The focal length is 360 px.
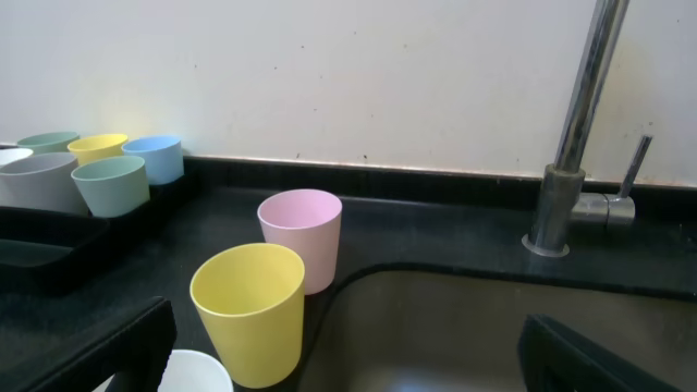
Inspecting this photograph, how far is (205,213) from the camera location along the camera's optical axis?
487 mm

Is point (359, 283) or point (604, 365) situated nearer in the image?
point (604, 365)

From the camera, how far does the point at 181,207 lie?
0.504 m

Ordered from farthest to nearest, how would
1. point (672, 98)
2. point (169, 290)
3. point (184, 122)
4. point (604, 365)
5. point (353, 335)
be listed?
1. point (184, 122)
2. point (672, 98)
3. point (169, 290)
4. point (353, 335)
5. point (604, 365)

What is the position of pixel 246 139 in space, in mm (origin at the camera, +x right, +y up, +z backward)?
(-154, 92, -548)

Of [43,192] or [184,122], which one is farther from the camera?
[184,122]

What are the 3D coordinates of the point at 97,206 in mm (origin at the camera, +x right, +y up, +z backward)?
(-284, -8, -404)

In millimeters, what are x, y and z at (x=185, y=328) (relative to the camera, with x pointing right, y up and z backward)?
(-139, -111, -306)

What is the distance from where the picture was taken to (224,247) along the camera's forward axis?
0.413 meters

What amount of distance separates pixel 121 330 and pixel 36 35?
2.276 ft

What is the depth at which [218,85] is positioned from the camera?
1.706 ft

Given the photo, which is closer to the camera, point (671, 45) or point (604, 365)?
point (604, 365)

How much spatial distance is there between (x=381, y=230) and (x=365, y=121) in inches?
6.29

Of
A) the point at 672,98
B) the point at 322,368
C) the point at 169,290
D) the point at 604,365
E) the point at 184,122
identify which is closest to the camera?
the point at 604,365

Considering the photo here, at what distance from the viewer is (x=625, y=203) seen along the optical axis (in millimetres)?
364

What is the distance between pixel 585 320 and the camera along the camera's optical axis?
0.303 metres

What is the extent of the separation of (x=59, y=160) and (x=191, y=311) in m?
0.319

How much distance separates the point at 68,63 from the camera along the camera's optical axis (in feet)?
1.826

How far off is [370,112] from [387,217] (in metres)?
0.146

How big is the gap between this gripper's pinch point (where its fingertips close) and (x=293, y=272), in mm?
176

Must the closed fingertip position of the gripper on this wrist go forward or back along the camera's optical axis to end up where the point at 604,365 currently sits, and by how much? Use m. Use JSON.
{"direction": "back", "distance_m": 0.030}

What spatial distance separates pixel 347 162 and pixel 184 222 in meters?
0.239

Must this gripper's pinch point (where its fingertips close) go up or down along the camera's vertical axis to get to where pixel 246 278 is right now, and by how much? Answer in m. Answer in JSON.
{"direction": "down", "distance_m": 0.027}

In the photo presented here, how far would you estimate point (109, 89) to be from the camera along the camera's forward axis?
0.562 m

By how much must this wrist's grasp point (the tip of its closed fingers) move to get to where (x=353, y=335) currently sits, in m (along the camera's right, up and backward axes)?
(0.005, -0.079, -0.200)

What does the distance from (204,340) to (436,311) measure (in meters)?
0.199

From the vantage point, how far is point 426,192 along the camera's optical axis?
1.621 ft
